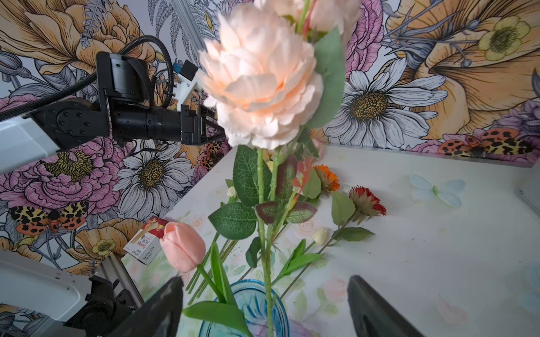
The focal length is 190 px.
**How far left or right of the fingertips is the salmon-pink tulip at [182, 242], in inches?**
left 2.9

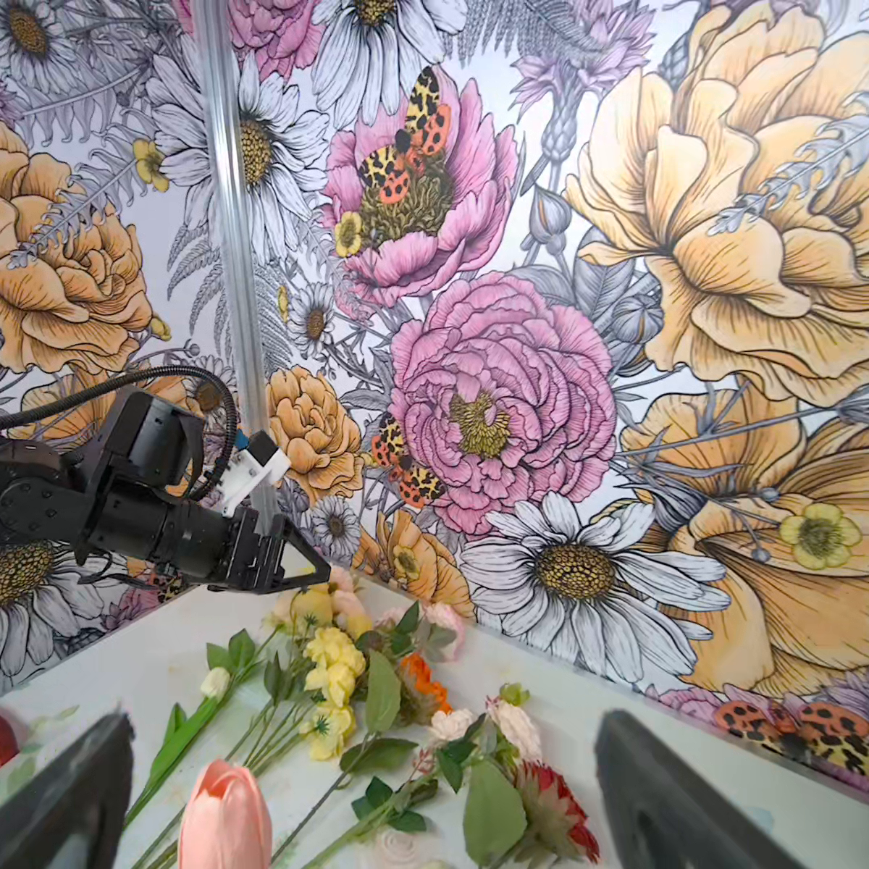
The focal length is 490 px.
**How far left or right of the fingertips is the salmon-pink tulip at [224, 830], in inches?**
left 2.1

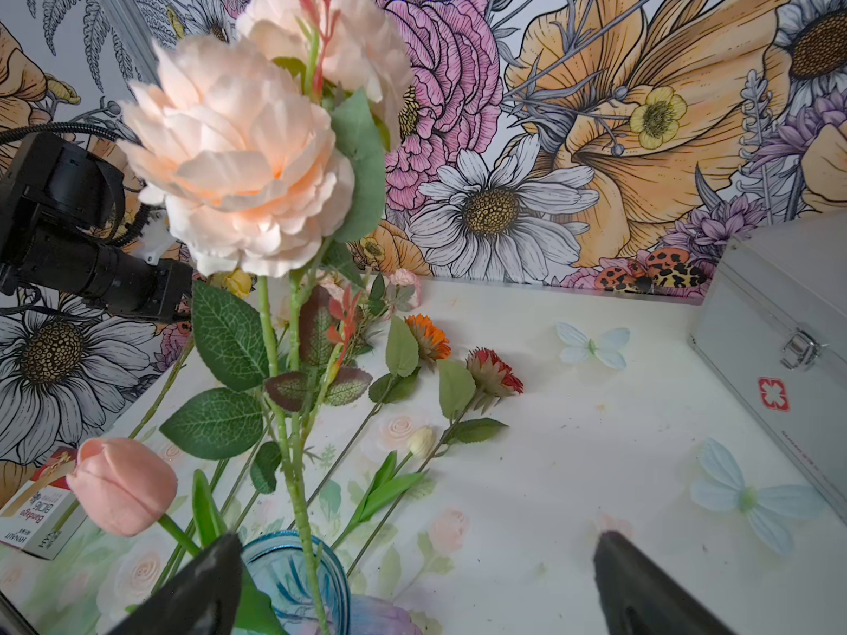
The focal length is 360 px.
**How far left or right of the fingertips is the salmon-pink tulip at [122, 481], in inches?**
left 5.1

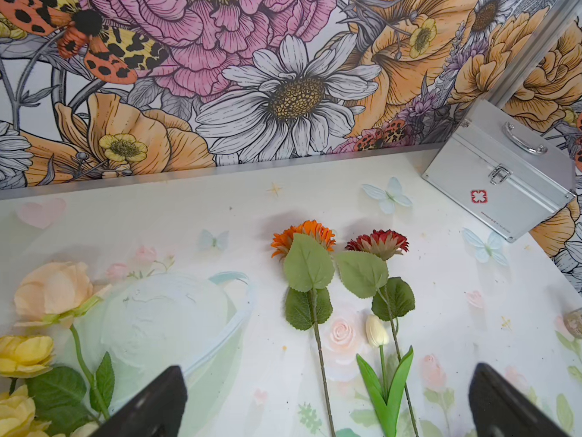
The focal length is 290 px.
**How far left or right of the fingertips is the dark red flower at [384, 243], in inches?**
right 3.4

